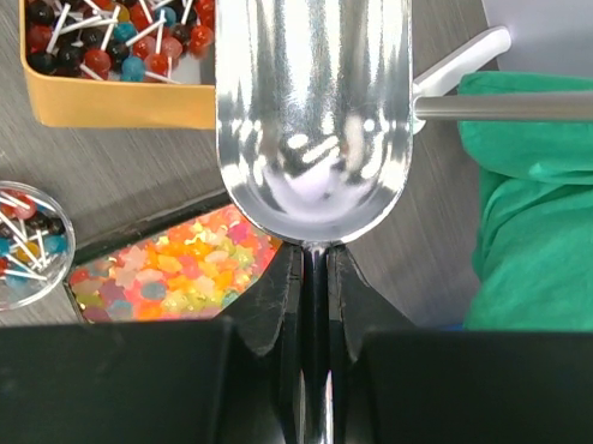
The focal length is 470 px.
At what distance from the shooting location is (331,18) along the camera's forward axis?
0.119m

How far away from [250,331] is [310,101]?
0.069m

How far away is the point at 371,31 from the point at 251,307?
7.8 cm

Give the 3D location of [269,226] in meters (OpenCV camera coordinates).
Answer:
(-0.007, 0.001, 0.132)

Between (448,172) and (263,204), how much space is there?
1.568ft

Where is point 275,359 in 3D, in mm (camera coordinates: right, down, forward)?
(-3, 18, 64)

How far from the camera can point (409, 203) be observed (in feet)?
1.779

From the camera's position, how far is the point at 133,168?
391mm

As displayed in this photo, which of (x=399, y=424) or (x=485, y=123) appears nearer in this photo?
(x=399, y=424)

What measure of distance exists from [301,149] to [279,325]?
60 mm

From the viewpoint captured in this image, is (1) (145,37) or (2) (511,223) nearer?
(1) (145,37)

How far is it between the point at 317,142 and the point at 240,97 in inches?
0.95

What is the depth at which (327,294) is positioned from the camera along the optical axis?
0.119m

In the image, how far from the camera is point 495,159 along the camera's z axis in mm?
446

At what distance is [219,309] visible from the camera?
43.8 centimetres

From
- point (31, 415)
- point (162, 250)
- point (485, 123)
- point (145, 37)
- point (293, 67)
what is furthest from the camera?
point (485, 123)

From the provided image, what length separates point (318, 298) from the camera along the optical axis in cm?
11.8

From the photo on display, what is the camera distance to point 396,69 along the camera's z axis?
0.125m

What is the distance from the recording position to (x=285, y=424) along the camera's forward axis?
8.2 cm

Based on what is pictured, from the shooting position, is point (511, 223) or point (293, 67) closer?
point (293, 67)

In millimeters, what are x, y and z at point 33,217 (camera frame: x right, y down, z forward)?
(-189, -3, 350)

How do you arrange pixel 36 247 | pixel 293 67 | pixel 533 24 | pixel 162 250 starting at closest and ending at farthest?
pixel 293 67, pixel 36 247, pixel 162 250, pixel 533 24

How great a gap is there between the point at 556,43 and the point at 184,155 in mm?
425
